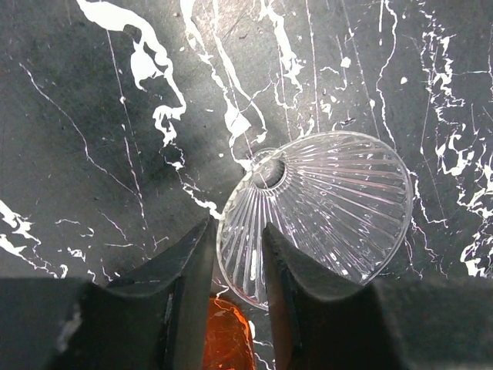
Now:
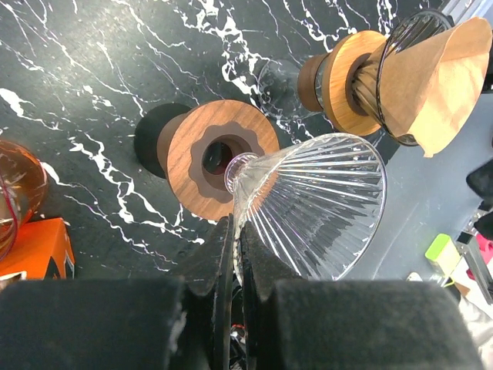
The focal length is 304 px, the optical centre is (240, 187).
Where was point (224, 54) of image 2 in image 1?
[475, 235]
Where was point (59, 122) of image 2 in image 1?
hidden
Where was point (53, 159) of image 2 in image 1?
[259, 319]
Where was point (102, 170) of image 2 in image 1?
hidden
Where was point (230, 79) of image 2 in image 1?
[465, 260]
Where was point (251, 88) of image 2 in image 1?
[479, 270]
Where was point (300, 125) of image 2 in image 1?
out of view
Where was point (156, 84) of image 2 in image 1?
[395, 258]
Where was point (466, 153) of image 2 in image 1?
out of view
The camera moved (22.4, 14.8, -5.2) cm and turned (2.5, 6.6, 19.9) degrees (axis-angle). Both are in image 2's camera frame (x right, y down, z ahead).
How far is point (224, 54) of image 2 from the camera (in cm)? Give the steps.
In image 1: (475, 235)
Lens distortion: small
With the camera's turn undone = (475, 235) rotated by (-2.5, -6.6, -19.9) degrees = (429, 173)
Disparity in x = 429 - 224 = 205 px
Pixels from centre = 429 - 240 = 189 px
Depth = (focal length · move right - pixels from centre · move ahead) / disparity = (304 · 22.4 - 189 · (-5.2)) / 205 = (6809.6 - (-982.8)) / 205 = 7792.4 / 205 = 38.0 cm
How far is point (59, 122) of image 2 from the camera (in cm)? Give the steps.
In image 1: hidden, so can't triangulate
Depth ≈ 30.8 cm
